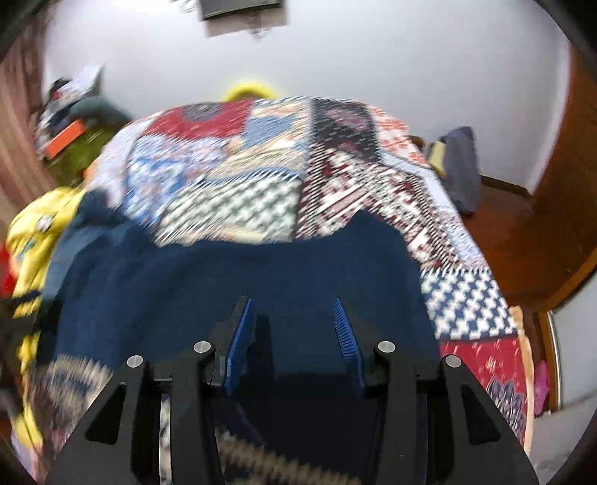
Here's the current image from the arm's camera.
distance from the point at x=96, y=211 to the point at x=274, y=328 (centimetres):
40.5
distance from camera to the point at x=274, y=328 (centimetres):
13.1
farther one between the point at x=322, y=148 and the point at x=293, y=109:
point at x=293, y=109
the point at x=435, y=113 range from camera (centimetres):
96.6
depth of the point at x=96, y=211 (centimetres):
30.6
